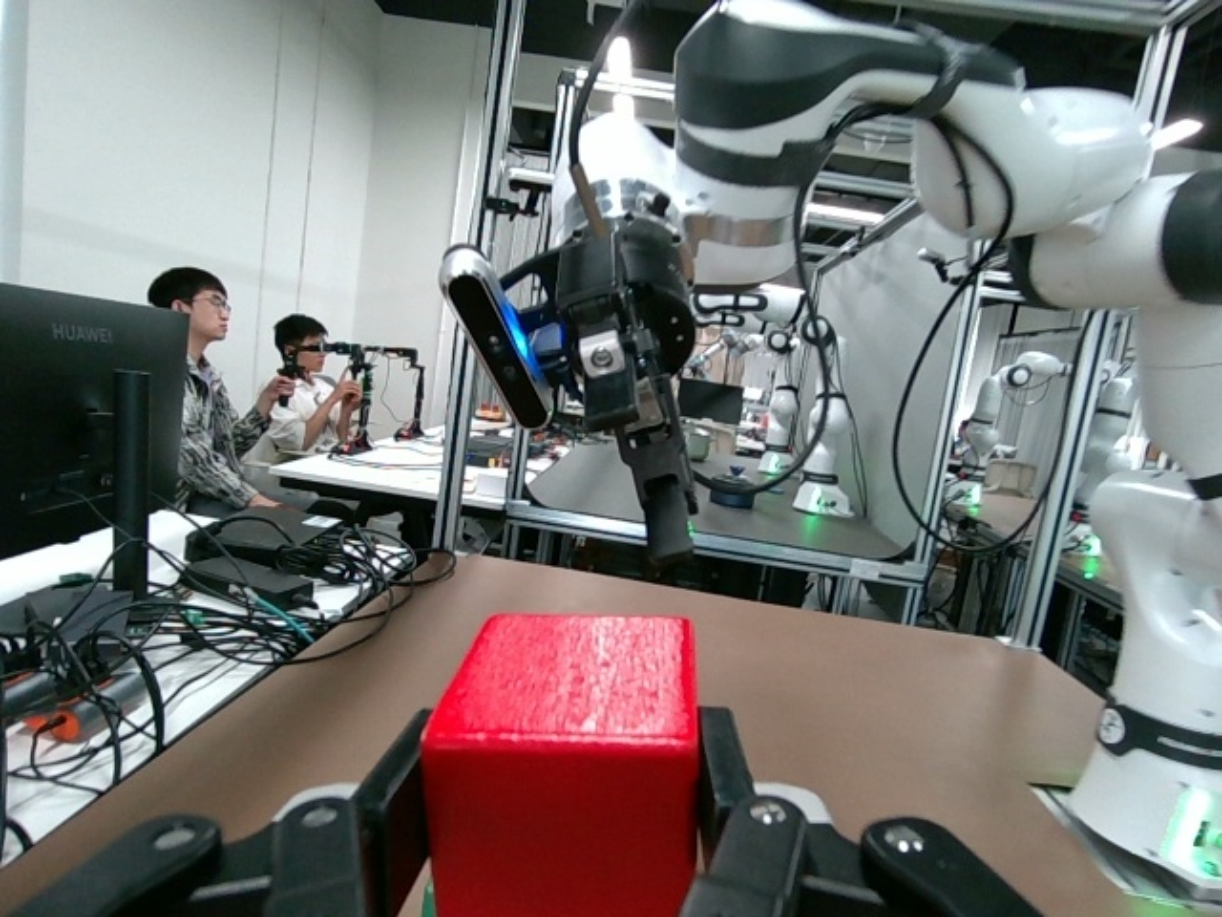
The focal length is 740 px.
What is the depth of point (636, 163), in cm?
50.2
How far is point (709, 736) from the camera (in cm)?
14.3
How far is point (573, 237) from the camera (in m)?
0.469
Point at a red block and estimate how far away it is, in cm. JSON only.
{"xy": [562, 736], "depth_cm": 13.2}
